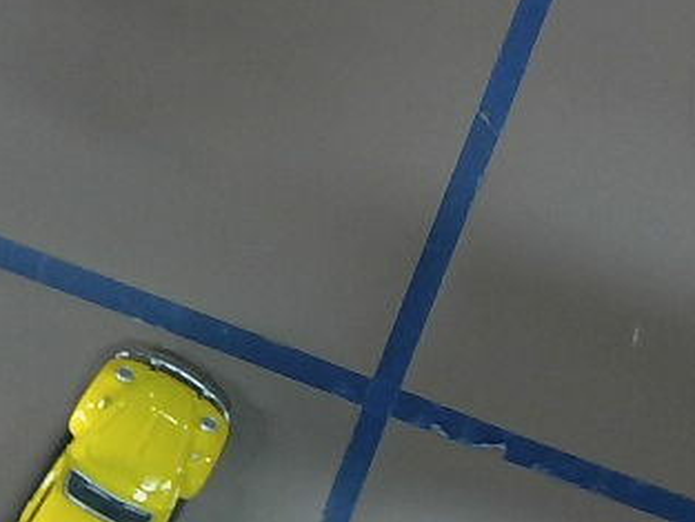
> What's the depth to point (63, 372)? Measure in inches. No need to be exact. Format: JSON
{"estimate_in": 13}
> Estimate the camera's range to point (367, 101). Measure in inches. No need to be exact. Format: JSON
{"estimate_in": 13}
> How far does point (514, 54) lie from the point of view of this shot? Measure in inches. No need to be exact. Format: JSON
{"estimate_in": 13}
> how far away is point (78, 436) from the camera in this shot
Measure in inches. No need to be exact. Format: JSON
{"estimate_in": 13}
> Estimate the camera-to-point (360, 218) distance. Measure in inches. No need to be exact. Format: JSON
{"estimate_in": 13}
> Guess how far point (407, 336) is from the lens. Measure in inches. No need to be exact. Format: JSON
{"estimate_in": 13}
